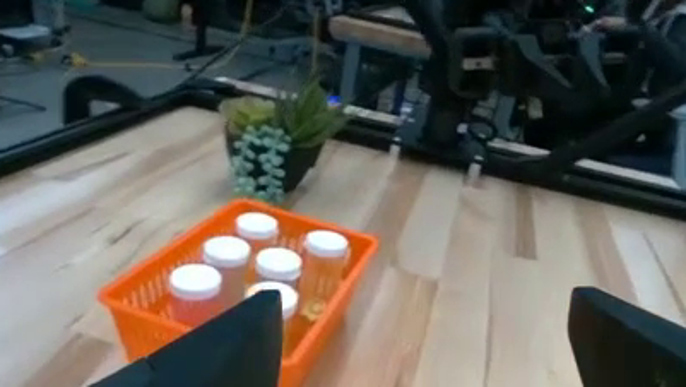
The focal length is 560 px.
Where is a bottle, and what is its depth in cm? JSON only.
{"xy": [194, 279], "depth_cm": 29.7}
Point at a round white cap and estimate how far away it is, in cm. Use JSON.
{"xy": [277, 261], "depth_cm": 32.9}
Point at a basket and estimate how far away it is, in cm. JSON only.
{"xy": [136, 295], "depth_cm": 30.9}
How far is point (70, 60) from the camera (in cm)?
361.8
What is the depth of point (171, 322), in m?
0.276
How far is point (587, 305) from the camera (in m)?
0.098
